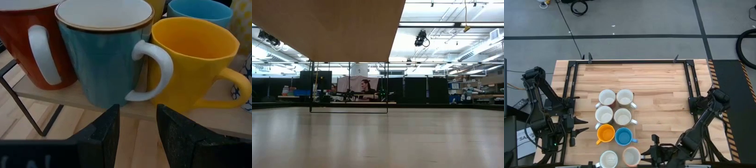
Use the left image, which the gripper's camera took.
(1) Calculate the gripper-frame translation, excluding approach, that aligns the gripper with the teal mug at column 104, row 51.
A: right by 29 mm and up by 38 mm
B: right by 29 mm and down by 38 mm
C: left by 29 mm and up by 38 mm
D: left by 29 mm and down by 38 mm
Solution: C
(2) How much approach distance remains between the fingertips and the teal mug at column 104, row 51?
A: 160 mm
B: 35 mm
C: 341 mm
D: 75 mm
Solution: B
